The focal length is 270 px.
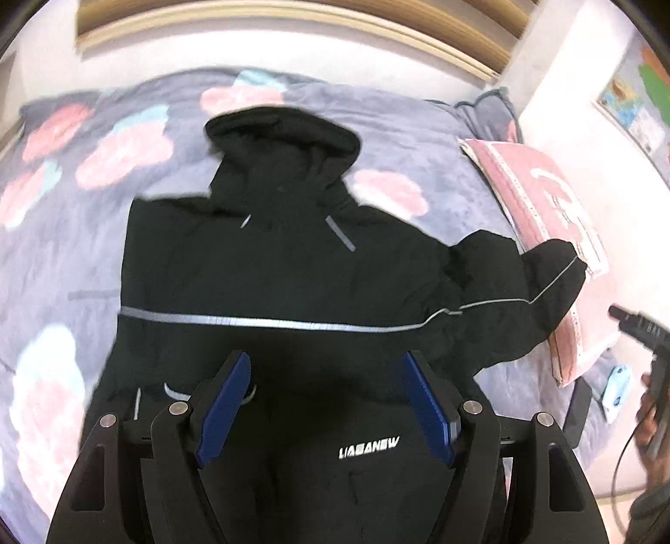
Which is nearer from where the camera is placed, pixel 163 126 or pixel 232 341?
pixel 232 341

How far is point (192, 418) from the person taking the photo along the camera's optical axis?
0.065 metres

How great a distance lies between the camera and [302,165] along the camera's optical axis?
43.4 centimetres

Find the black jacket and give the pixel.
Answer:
[290, 272]

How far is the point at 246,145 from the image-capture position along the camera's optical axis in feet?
1.333

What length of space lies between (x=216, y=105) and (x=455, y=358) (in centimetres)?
71.1

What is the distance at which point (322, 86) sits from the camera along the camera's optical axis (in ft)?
2.069

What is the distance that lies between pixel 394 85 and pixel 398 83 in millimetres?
14

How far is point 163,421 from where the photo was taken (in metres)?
0.060

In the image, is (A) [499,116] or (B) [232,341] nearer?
(B) [232,341]

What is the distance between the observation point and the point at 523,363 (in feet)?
1.206

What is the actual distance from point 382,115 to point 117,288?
0.729m

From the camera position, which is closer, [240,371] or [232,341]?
[240,371]

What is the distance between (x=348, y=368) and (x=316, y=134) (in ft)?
1.278

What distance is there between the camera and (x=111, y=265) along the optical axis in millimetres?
283

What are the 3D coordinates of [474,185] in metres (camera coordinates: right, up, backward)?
(0.367, 0.230, -0.607)

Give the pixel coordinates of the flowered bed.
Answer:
(75, 169)

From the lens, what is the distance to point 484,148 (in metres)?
0.626

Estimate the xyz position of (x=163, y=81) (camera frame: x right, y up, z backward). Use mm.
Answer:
(-481, 554, -496)
